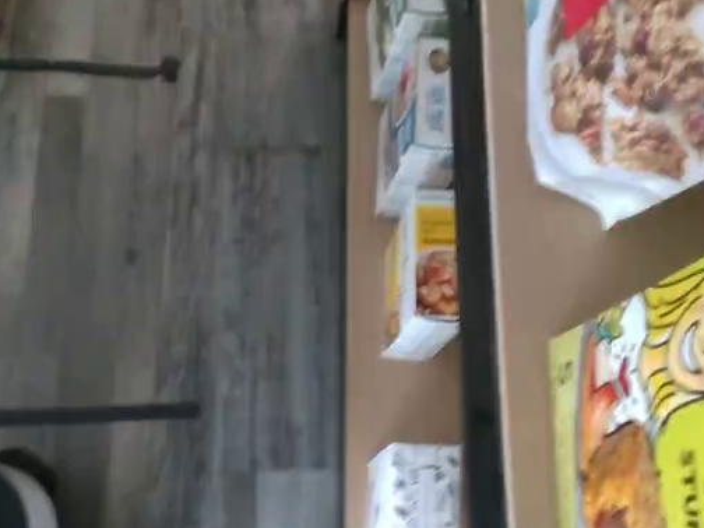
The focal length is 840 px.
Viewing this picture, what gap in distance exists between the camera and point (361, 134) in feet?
3.545

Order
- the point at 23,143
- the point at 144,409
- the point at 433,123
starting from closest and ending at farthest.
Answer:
the point at 433,123 → the point at 144,409 → the point at 23,143

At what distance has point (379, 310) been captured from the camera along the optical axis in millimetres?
1010

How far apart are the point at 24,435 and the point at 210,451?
8.54 inches

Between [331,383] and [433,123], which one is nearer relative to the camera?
[433,123]

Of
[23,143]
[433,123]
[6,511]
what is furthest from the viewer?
[23,143]

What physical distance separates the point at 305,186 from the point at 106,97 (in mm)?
296

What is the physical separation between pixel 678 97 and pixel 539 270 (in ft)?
0.303

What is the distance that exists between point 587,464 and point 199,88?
973 millimetres

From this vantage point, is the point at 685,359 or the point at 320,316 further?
the point at 320,316

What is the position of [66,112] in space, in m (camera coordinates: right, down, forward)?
(-0.382, -0.203, 1.128)

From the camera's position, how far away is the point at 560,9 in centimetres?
32.6

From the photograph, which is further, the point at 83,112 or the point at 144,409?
the point at 83,112

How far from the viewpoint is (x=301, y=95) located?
46.12 inches

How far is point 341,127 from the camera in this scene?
1.156 meters

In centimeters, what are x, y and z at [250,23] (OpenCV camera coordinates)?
(-14.5, -34.4, 120.1)

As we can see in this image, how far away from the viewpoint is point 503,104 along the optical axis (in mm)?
362

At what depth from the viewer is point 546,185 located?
346 millimetres

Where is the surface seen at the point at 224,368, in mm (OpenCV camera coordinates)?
(-158, 129, 1040)

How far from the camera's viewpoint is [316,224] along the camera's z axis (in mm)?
1113

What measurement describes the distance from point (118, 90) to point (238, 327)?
37.2cm

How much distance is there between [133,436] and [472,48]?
752 mm

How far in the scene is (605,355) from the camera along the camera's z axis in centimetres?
27.7
